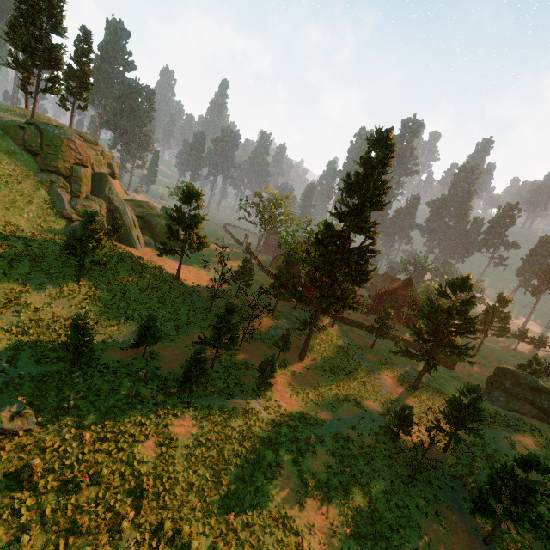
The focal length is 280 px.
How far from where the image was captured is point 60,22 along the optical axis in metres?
32.4

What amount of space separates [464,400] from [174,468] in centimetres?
3303

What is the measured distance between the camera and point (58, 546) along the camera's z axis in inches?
340

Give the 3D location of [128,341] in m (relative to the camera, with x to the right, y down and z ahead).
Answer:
(-11.69, 5.31, 21.94)

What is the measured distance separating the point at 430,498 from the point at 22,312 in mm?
28863

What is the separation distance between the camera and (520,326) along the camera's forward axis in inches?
2844

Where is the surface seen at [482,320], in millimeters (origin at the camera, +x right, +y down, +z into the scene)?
(35400, 7842, 46906)

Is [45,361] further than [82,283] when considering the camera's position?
No

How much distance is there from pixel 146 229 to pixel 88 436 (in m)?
37.1

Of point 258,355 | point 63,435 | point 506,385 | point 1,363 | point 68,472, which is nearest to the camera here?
point 68,472

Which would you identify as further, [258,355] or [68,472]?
[258,355]

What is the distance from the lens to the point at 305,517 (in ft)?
45.9

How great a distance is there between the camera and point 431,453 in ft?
70.7

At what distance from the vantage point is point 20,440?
36.2 ft

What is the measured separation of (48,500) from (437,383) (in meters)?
38.1

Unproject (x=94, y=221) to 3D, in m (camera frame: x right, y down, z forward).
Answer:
(-14.25, -4.23, 21.66)

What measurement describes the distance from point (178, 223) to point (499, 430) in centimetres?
3897

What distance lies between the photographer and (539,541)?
16.9 m

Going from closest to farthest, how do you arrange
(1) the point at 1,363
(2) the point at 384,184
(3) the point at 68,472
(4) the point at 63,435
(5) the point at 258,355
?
(3) the point at 68,472, (4) the point at 63,435, (1) the point at 1,363, (2) the point at 384,184, (5) the point at 258,355

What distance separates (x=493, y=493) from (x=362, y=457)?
24.1 ft

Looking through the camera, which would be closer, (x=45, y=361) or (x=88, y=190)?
(x=45, y=361)

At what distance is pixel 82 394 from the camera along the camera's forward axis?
14.4 meters

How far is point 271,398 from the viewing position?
23.5 meters
